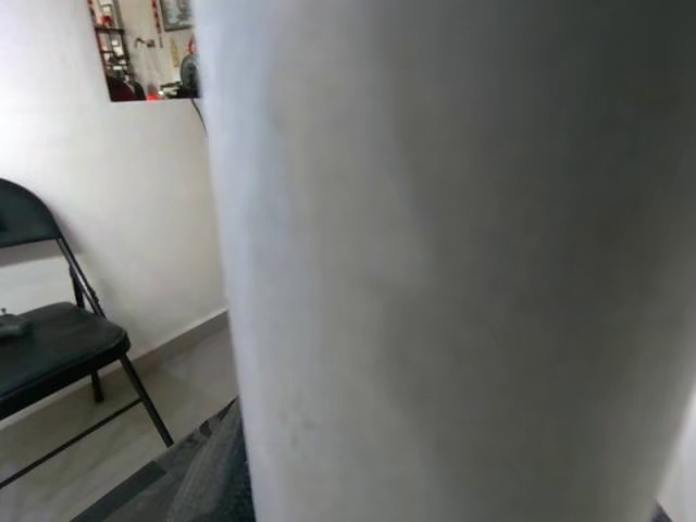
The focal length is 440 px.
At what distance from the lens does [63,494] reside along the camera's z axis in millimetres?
916

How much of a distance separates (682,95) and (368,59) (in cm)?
2.9

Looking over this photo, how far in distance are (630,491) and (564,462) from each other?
15 mm

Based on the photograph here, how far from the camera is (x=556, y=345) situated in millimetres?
48

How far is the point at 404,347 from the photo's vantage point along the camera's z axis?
4.9 centimetres

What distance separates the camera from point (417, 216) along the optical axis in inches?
1.77

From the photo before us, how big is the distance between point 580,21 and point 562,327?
3.0 cm

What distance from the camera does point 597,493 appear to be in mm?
59

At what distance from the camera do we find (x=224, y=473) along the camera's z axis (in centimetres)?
6.4

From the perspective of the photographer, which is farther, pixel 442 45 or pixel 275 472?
pixel 275 472

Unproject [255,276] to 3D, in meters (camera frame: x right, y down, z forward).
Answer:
(-0.011, 0.002, 0.054)

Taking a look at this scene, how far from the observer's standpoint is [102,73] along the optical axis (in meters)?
1.04

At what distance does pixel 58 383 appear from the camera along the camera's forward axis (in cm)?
88.1

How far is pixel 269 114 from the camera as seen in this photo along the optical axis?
0.150 ft

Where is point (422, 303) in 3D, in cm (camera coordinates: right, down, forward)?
(0.8, 0.5, 4.8)

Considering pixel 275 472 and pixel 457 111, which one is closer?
pixel 457 111

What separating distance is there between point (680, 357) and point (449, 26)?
47mm

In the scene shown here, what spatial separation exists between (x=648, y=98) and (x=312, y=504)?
0.06 meters

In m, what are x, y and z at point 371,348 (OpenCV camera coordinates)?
(0.003, 0.010, 0.050)

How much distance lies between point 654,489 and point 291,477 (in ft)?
0.17
